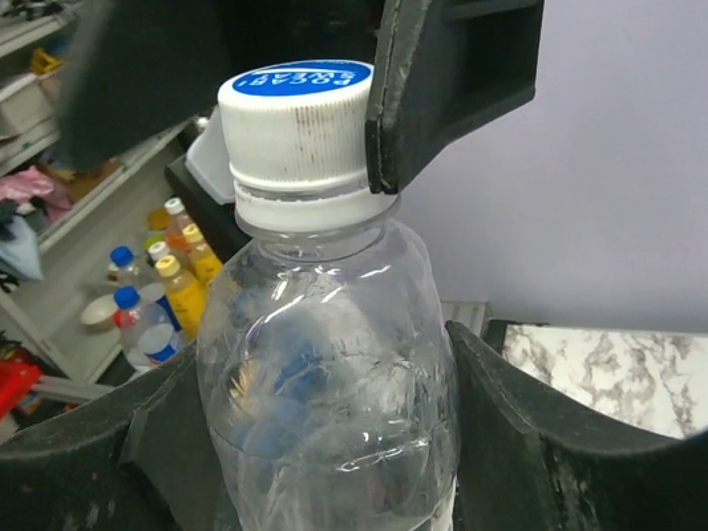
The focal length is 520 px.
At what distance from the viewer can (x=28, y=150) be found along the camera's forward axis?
187.7 cm

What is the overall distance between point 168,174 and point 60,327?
2125 millimetres

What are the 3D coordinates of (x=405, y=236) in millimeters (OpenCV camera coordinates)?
(11, -6, 109)

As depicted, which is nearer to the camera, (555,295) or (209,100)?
(209,100)

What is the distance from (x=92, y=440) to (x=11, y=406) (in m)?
1.042

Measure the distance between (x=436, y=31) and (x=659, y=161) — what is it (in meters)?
0.593

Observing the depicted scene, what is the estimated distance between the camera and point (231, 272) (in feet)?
0.346

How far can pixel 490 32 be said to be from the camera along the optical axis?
130mm

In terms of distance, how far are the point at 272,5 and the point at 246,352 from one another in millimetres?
106

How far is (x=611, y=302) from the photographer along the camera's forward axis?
73.0cm

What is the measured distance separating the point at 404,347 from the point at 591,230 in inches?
25.37

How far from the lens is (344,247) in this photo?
0.305ft

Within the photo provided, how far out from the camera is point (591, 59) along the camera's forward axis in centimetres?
53.2

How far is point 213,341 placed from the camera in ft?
0.335

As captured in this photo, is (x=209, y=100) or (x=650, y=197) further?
(x=650, y=197)

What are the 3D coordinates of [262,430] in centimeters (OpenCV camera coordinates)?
(-1.6, 3.0, 9.4)

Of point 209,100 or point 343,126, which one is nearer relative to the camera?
point 343,126

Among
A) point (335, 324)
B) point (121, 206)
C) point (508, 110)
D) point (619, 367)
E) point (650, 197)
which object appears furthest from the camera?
point (121, 206)

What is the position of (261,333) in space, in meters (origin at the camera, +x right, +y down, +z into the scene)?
(-0.017, 0.012, 0.095)

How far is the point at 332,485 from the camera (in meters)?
0.095

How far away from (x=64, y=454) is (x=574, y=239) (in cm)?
70.7

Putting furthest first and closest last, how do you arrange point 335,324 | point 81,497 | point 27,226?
point 27,226
point 335,324
point 81,497

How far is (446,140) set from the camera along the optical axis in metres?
0.107
